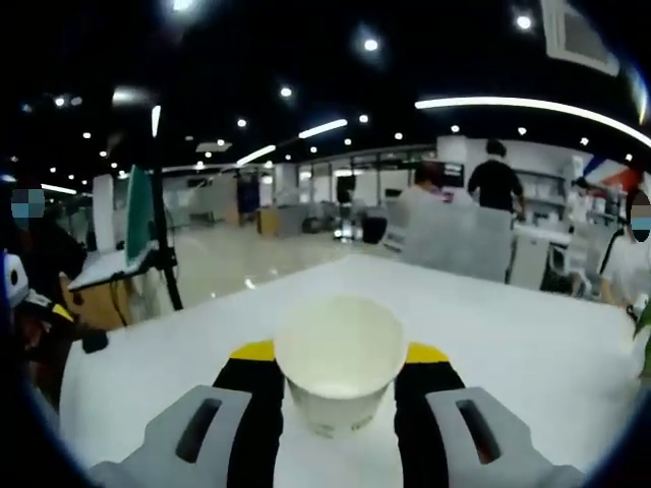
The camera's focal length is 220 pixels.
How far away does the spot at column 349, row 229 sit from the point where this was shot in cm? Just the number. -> 525
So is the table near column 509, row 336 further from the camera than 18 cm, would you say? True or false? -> true
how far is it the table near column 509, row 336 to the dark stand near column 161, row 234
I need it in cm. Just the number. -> 96
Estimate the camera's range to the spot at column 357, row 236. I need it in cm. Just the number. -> 493
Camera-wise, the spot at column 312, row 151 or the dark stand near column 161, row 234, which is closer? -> dark stand near column 161, row 234
